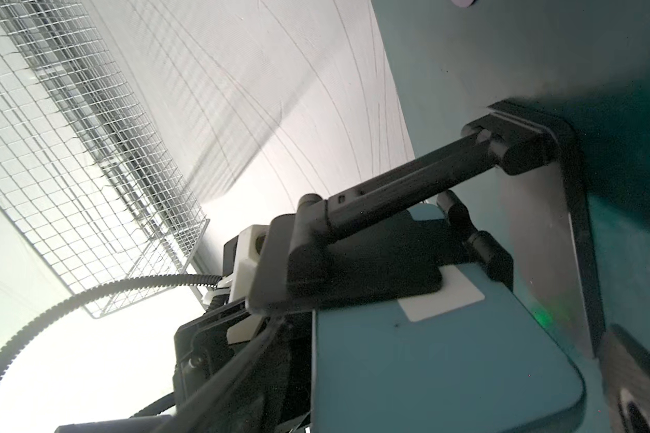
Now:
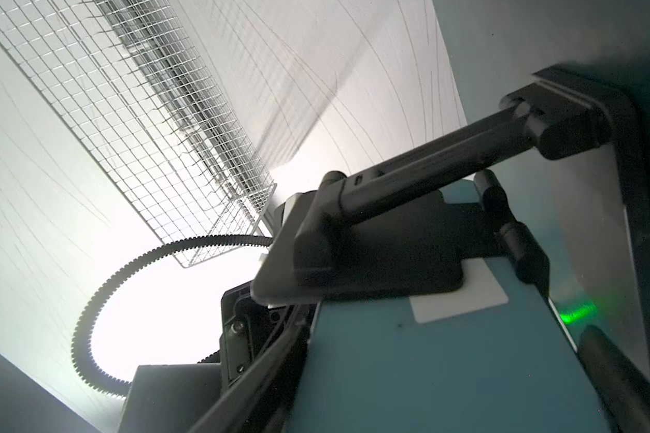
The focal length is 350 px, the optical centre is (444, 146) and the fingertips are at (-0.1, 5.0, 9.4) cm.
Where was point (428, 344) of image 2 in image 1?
[421, 339]
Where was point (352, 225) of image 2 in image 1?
[338, 239]
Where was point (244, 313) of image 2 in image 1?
[204, 346]
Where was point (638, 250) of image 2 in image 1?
[579, 246]
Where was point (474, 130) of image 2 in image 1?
[442, 154]
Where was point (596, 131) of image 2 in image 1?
[545, 151]
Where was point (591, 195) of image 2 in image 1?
[539, 204]
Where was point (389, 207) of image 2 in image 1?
[373, 222]
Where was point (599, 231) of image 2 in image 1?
[547, 234]
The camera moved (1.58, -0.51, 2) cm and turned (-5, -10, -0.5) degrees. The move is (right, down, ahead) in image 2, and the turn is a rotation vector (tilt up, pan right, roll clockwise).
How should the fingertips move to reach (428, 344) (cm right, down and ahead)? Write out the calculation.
Same point in image 1: (421, 339)
Lens distortion: small
Without the rotation = (421, 339) rotated by (5, 10, 0.5) degrees = (480, 301)
Disparity in x = 480 - 428 = 52 px
Pixels from centre = 480 - 444 = 36 px
Depth = (focal length * move right - pixels from centre * move ahead) / disparity = (350 * 1.58 - 36 * 2) / 52 = (553 - 72) / 52 = 481 / 52 = 9.2 cm
Right of the camera ~ -0.4 cm
Down from the camera ~ 4.9 cm
Offset = (right, down, depth) - fingertips = (-0.4, 4.9, 9.2) - (-0.1, 5.0, 9.4) = (-0.3, -0.1, -0.2) cm
Between the fingers? yes
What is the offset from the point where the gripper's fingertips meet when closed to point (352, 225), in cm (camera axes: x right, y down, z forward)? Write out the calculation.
Same point in image 1: (338, 239)
Lens distortion: small
Without the rotation = (338, 239) rotated by (5, 10, 0.5) degrees = (403, 204)
Disparity in x = 403 - 352 = 51 px
Pixels from centre = 403 - 444 = -41 px
Depth = (focal length * move right - pixels from centre * move ahead) / disparity = (350 * 1.58 - (-41) * 2) / 51 = (553 - (-82)) / 51 = 635 / 51 = 12.5 cm
Right of the camera ~ -3.3 cm
Down from the camera ~ 2.6 cm
Offset = (right, down, depth) - fingertips = (-3.3, 2.6, 12.5) - (-0.1, 5.0, 9.4) = (-3.2, -2.4, 3.1) cm
Between the fingers? no
